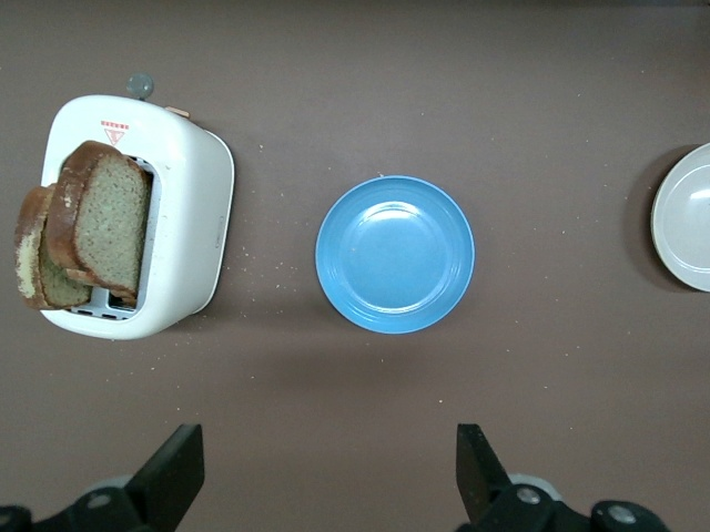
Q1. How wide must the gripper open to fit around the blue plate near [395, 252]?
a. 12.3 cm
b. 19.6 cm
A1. b. 19.6 cm

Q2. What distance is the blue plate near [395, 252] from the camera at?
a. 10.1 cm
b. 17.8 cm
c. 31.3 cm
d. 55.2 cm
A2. d. 55.2 cm

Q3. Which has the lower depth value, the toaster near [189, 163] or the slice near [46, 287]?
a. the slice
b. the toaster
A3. a. the slice

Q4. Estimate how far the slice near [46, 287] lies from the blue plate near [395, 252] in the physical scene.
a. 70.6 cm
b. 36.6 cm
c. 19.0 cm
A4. b. 36.6 cm

